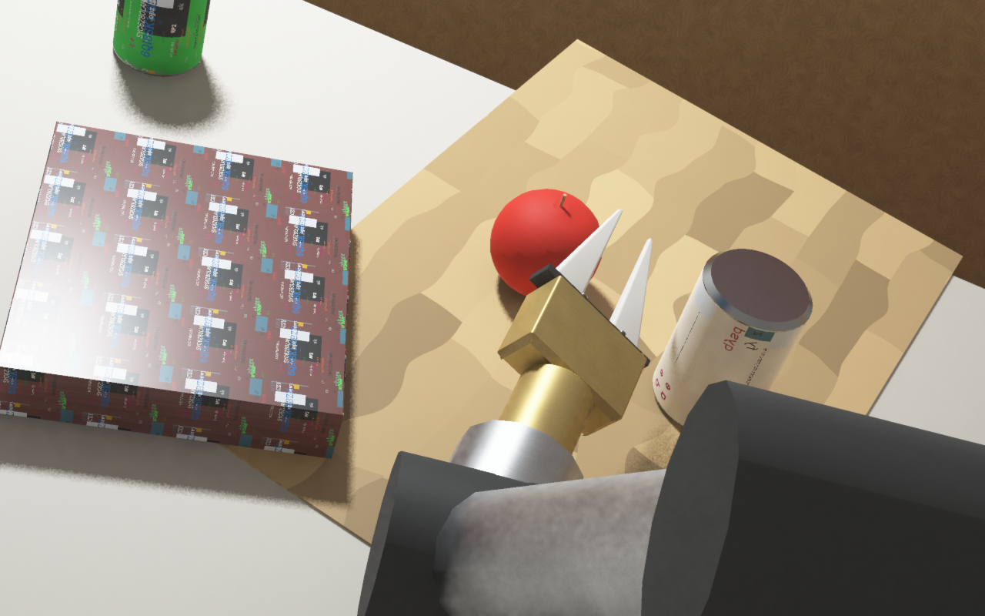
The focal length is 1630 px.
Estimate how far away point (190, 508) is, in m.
0.941
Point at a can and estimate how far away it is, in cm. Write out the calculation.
Pixel: (732, 329)
Opposite edges: (680, 317), (781, 368)
Apparent size = √((781 - 680)² + (368 - 317)²) = 113 px
True size ≈ 7.2 cm
Depth = focal length · true size / apparent size = 1630 · 7.2 / 113 = 103.9 cm
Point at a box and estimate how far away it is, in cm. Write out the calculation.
Pixel: (182, 294)
Opposite edges: (20, 266), (347, 311)
Apparent size = √((347 - 20)² + (311 - 266)²) = 330 px
True size ≈ 20.0 cm
Depth = focal length · true size / apparent size = 1630 · 20.0 / 330 = 98.8 cm
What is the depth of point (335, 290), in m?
1.037
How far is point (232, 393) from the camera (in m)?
0.954
